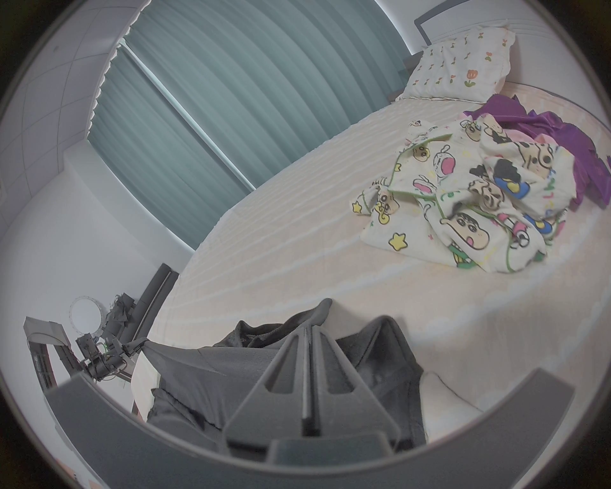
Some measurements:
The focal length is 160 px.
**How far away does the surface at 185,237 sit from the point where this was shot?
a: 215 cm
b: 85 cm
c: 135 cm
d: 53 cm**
a

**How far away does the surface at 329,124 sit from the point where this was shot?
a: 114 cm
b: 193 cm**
a

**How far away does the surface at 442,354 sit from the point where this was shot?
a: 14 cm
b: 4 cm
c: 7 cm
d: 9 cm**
d

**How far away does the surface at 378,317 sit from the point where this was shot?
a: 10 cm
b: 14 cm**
b

